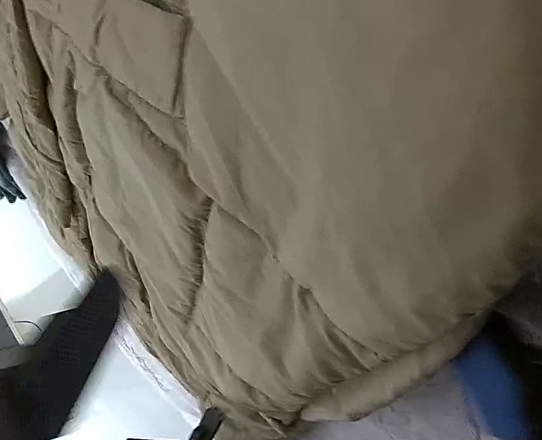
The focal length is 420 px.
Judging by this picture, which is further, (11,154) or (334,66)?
(11,154)

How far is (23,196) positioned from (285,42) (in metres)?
1.153

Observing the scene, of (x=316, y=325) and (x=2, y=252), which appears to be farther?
(x=2, y=252)

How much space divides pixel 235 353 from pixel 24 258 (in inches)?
76.44

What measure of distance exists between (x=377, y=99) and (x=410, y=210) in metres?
0.019

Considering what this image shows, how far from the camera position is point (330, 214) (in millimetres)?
81

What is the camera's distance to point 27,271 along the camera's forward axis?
1.693m

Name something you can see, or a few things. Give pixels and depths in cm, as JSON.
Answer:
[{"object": "coat", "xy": [387, 37], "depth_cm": 5.4}]

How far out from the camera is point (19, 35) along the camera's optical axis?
0.231m

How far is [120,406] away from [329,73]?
5.581 ft

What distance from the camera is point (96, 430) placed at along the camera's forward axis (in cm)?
138.2

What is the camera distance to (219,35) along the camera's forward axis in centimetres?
8.4

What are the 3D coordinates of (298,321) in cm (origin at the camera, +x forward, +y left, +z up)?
(11.9, -0.8, -3.0)

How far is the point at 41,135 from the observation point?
332 mm

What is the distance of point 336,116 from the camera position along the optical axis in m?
0.068

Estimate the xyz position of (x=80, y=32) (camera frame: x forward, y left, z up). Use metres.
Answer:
(0.146, 0.079, 0.075)

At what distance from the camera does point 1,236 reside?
175.3 centimetres
